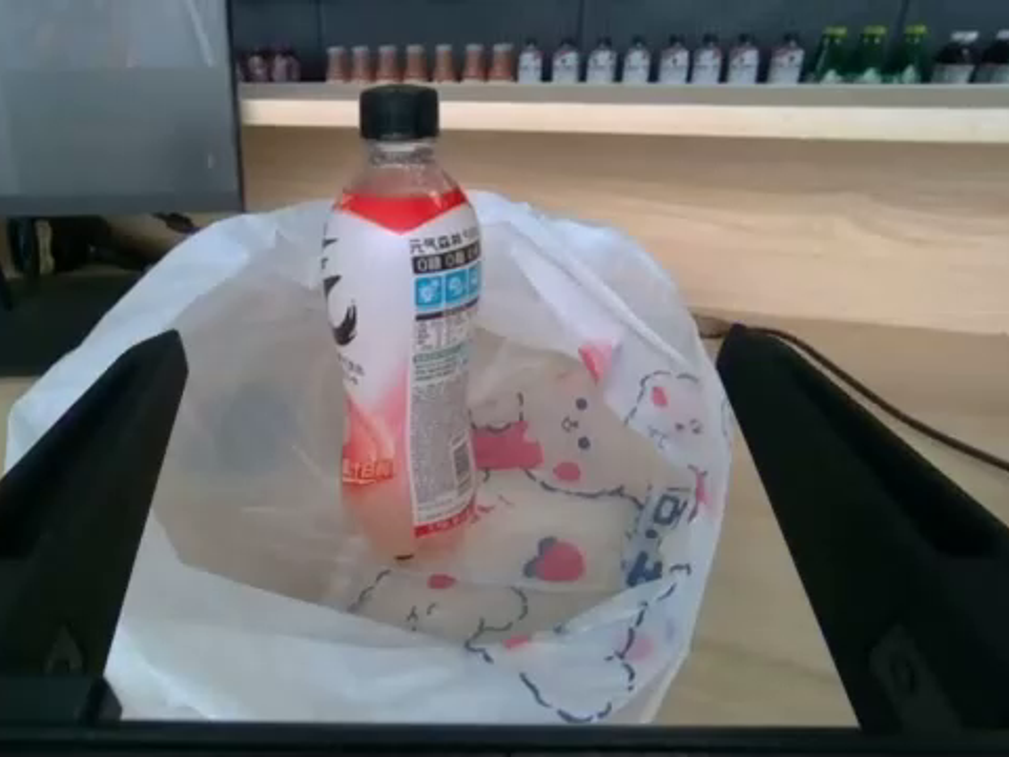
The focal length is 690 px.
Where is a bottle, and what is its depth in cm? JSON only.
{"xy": [402, 305], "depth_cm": 23.6}
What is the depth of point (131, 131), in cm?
47.8
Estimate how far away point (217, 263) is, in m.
0.26
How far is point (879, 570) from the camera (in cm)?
8.1
